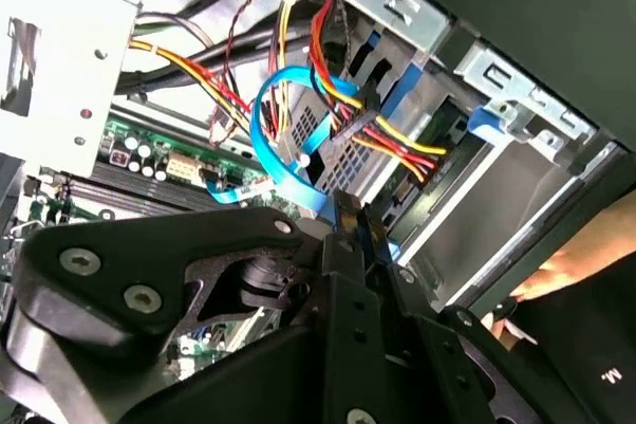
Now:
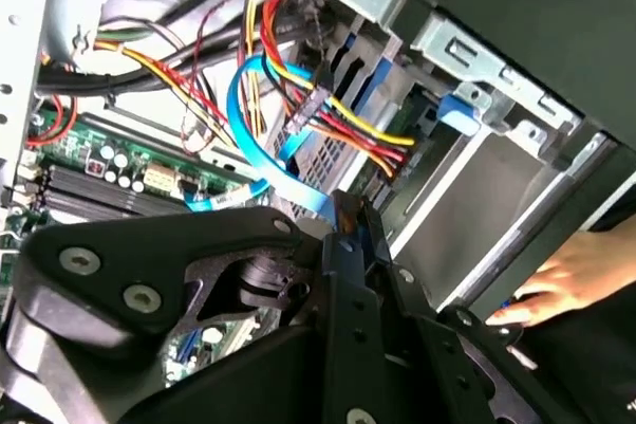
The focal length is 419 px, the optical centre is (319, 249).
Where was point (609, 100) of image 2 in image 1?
[623, 115]
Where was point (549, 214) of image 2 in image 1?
[561, 213]
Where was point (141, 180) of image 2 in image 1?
[163, 169]
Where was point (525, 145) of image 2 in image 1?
[543, 151]
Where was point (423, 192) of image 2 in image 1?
[447, 193]
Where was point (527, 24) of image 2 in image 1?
[559, 52]
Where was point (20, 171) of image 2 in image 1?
[46, 164]
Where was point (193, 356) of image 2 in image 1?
[208, 333]
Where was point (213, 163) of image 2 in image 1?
[232, 150]
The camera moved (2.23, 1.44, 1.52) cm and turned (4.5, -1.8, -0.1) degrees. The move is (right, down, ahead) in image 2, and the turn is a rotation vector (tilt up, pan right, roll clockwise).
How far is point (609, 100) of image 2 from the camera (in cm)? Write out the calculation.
Match in image 1: (623, 115)
Lens distortion: small
Without the rotation = (623, 115) rotated by (-4.5, 1.8, 0.1) degrees = (637, 148)
Disparity in y = 148 - 100 = 48 px
Pixels from centre = 148 - 249 = -101 px
Depth = (focal length · move down - pixels from centre · move ahead) / disparity = (419 · 1.44 - (-101) · 1.52) / 48 = (603.36 - (-153.52)) / 48 = 756.88 / 48 = 15.8 cm
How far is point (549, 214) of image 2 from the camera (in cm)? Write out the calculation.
Match in image 1: (561, 213)
Lens distortion: small
Without the rotation = (561, 213) rotated by (-4.5, 1.8, 0.1) degrees = (578, 246)
Disparity in y = 246 - 214 = 32 px
Pixels from centre = 246 - 249 = -3 px
Depth = (focal length · move down - pixels from centre · move ahead) / disparity = (419 · 1.44 - (-3) · 1.52) / 32 = (603.36 - (-4.56)) / 32 = 607.92 / 32 = 19.0 cm
